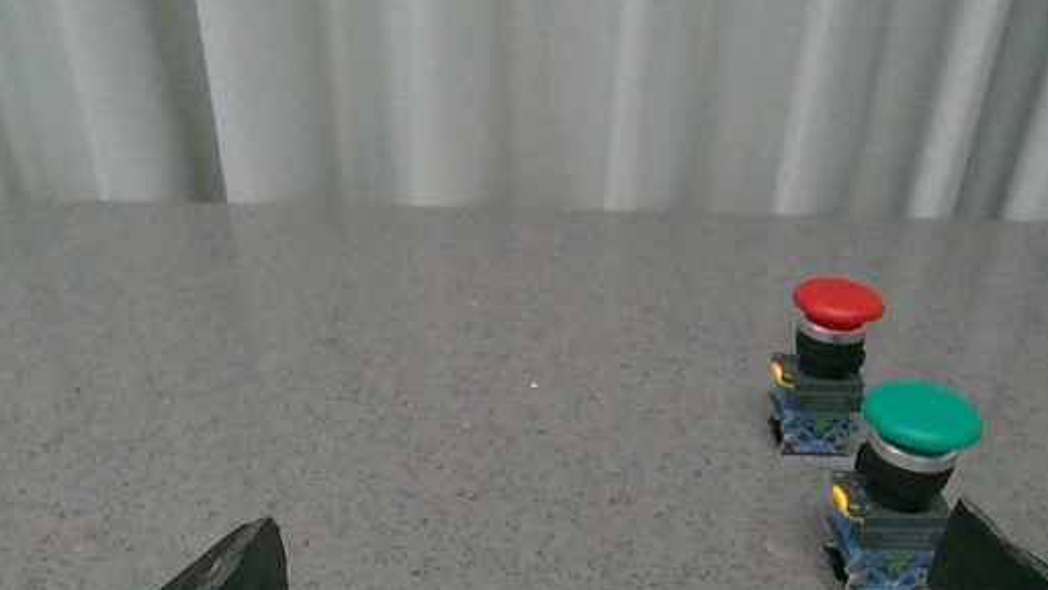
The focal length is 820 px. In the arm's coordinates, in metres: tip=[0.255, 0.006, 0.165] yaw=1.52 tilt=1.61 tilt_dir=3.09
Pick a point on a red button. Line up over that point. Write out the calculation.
Red button: at (838, 304)
Where the gripper would land: below the image
Gap right in the image: about 0.126 m
Gap up in the image: about 0.238 m
Image right, in the arm's axes = (cos(yaw), sin(yaw)) = (cos(1.52), sin(1.52)) = (0.051, 0.999)
Image up, in the arm's axes = (-sin(yaw), cos(yaw)) = (-0.999, 0.051)
Move = gap right * image right + gap up * image up = 0.126 * (0.051, 0.999) + 0.238 * (-0.999, 0.051) = (-0.231, 0.138) m
Target = tip + move = (0.255, 0.006) + (-0.231, 0.138) = (0.024, 0.144) m
Distance to move = sqrt((-0.231)^2 + 0.138^2) = 0.269 m
Lined up before moving (within 0.02 m)? 0.269 >= 0.02, so no
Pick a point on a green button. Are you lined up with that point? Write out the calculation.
Green button: at (920, 416)
Where the gripper would land: below the image
Gap right in the image: about 0.125 m
Gap up in the image: about 0.153 m
Image right, in the arm's axes = (cos(yaw), sin(yaw)) = (cos(1.52), sin(1.52)) = (0.051, 0.999)
Image up, in the arm's axes = (-sin(yaw), cos(yaw)) = (-0.999, 0.051)
Move = gap right * image right + gap up * image up = 0.125 * (0.051, 0.999) + 0.153 * (-0.999, 0.051) = (-0.146, 0.133) m
Target = tip + move = (0.255, 0.006) + (-0.146, 0.133) = (0.109, 0.139) m
Distance to move = sqrt((-0.146)^2 + 0.133^2) = 0.197 m
Lined up (within 0.02 m)? 0.197 >= 0.02, so no
